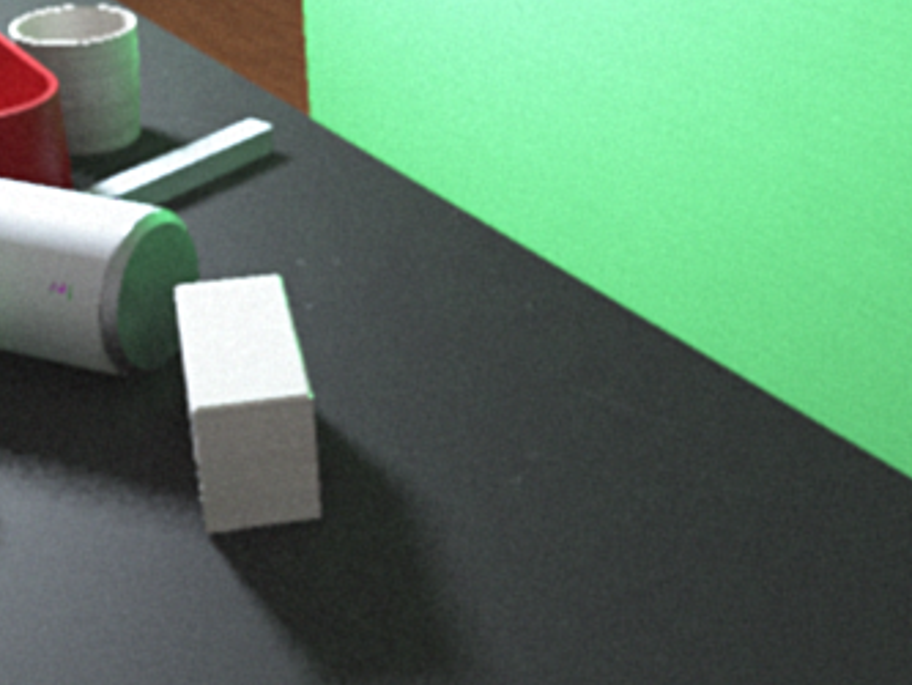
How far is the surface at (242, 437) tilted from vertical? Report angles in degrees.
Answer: 0
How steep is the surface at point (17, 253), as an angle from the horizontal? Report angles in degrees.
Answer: 49
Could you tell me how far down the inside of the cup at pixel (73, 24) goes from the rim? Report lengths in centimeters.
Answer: 5.8
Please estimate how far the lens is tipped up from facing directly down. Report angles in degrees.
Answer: 61
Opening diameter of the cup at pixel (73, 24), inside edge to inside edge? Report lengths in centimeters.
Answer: 5.9
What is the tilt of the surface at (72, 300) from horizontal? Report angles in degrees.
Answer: 72
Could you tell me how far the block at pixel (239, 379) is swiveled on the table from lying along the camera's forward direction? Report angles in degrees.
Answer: 12
